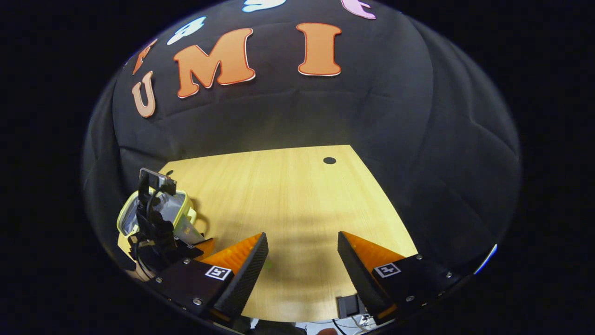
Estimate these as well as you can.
Question: Which of the point at (278, 146) or the suitcase at (176, 207) is the shorter distance from the camera?
Answer: the suitcase at (176, 207)

Question: checking depth order, the point at (374, 232) or the point at (289, 203) nearer the camera?
Answer: the point at (374, 232)

Question: the point at (322, 129) vs the point at (386, 208), which is further away
Answer: the point at (322, 129)

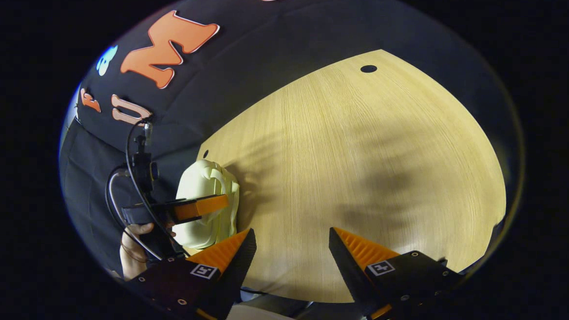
Question: Which of the point at (371, 79) or the table at (365, 156) is the shorter distance from the camera?
Answer: the table at (365, 156)

Question: checking depth order, the point at (410, 132) or the point at (253, 87) nearer the camera?
Answer: the point at (410, 132)

Question: the point at (312, 149) vs the point at (232, 245), which is further away
Answer: the point at (312, 149)

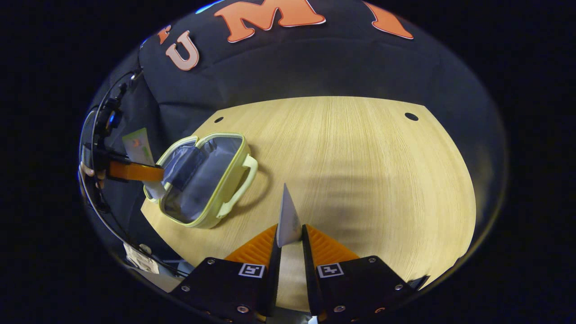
Question: Which of the point at (234, 74) or the point at (343, 191) is the shorter distance from the camera?
Answer: the point at (343, 191)

Question: checking depth order, the point at (206, 199) or the point at (245, 71) nearer the camera?
Answer: the point at (206, 199)

Question: the point at (207, 210) vs the point at (171, 174), which is further away
Answer: the point at (171, 174)

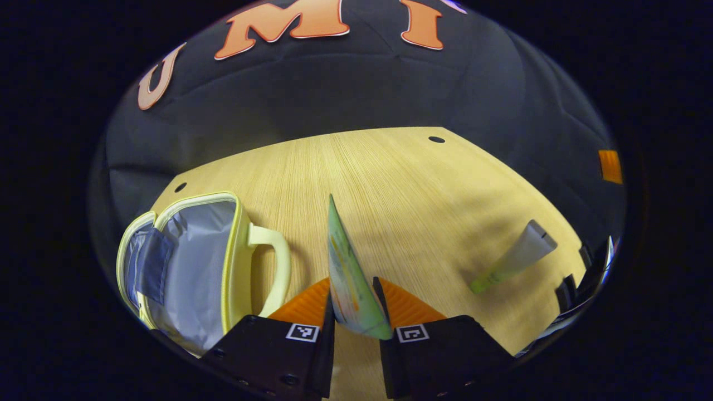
Question: Which of the point at (363, 109) or the light wooden table at (390, 178) is the shorter distance from the camera?
Answer: the light wooden table at (390, 178)

Question: checking depth order, the point at (336, 158) or the point at (423, 241) nearer the camera?
Answer: the point at (423, 241)

Question: the point at (416, 117) vs the point at (283, 252), which is further away
Answer: the point at (416, 117)

